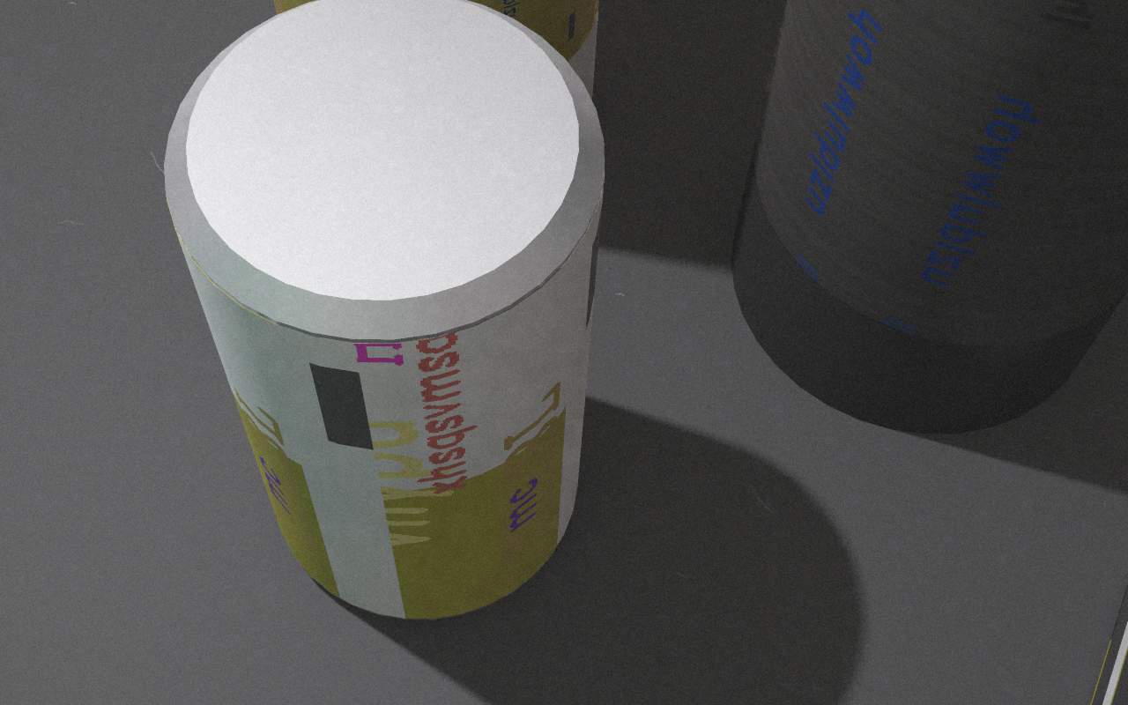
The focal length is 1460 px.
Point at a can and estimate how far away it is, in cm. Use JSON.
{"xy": [399, 287], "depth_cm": 20.4}
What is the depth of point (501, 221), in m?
0.21
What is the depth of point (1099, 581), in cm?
31.6
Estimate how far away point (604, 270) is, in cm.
35.2
